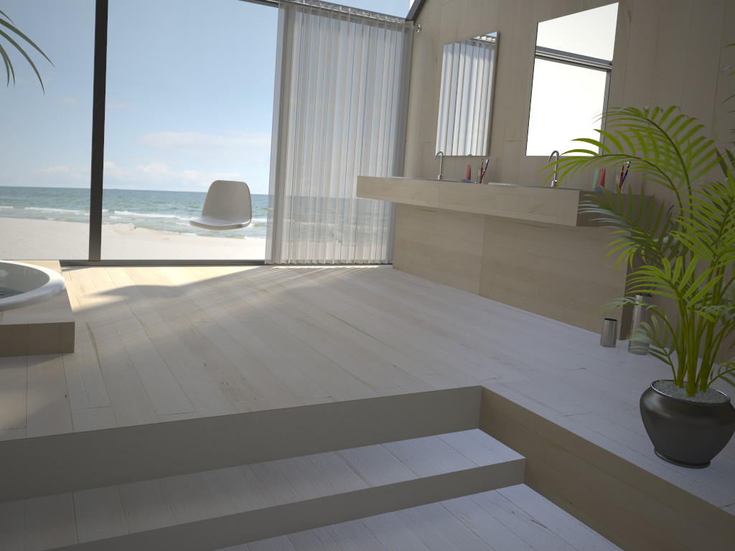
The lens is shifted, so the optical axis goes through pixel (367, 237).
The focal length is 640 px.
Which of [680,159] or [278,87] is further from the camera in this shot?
[278,87]

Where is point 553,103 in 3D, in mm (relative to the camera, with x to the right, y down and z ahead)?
(1173, -846, 4018)

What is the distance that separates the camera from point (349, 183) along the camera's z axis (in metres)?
5.30

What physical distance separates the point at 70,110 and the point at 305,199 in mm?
10526

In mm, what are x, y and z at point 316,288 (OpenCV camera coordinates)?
(-345, 345, 4265)

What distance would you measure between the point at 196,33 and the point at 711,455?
47.4 feet

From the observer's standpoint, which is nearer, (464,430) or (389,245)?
(464,430)

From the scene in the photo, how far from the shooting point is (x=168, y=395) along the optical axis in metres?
2.12

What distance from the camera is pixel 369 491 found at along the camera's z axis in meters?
1.94

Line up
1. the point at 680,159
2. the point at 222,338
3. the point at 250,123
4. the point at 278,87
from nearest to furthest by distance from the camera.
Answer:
the point at 680,159 → the point at 222,338 → the point at 278,87 → the point at 250,123

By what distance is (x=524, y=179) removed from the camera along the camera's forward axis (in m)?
4.23

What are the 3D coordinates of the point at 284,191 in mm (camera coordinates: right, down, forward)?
(-654, -365, 5014)

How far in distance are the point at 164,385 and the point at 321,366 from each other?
62 cm

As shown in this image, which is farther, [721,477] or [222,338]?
[222,338]

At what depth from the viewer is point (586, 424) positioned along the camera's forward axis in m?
2.12

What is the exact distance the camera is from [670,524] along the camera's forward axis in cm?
173

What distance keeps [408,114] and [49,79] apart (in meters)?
10.7

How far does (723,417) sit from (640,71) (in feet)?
7.35

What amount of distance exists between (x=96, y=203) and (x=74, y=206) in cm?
1032

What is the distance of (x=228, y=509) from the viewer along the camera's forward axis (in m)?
1.76

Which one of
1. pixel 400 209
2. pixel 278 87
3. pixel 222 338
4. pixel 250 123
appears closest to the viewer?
pixel 222 338

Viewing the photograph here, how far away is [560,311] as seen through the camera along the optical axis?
12.3 ft

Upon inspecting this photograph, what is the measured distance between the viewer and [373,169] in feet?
17.6
